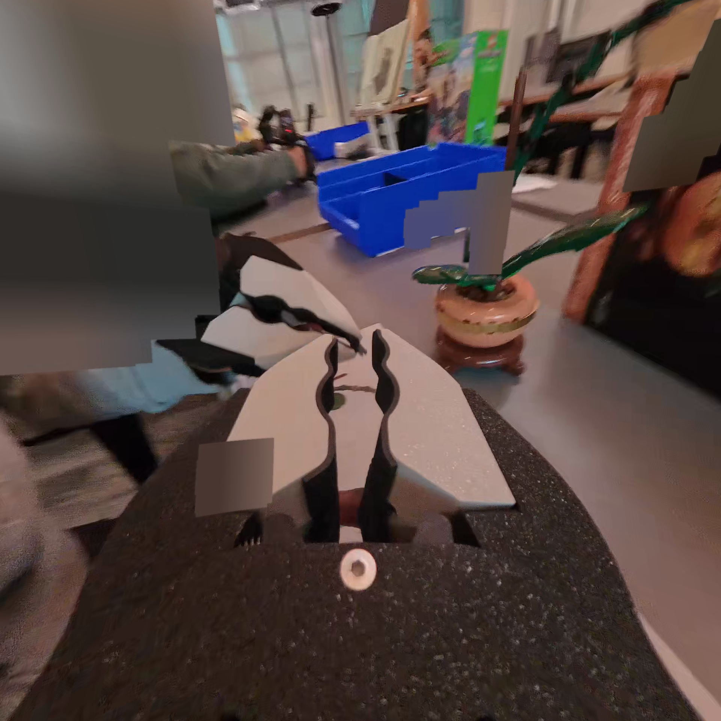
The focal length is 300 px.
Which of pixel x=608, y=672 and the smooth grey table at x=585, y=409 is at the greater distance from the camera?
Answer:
smooth grey table at x=585, y=409
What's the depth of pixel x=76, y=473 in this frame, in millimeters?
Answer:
1153
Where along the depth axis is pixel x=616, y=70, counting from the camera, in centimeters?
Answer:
285.8
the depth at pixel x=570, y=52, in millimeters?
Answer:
2246
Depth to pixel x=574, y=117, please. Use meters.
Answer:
1.594
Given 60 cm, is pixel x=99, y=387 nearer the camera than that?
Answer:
yes
